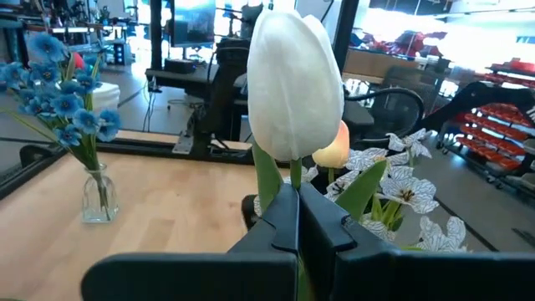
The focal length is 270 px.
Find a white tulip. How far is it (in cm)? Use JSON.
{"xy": [292, 75], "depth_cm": 9.6}
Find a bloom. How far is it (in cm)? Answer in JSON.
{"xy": [294, 92], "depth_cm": 9.7}
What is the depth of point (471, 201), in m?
3.010
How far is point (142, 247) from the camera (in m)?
0.500
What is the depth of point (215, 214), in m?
0.622
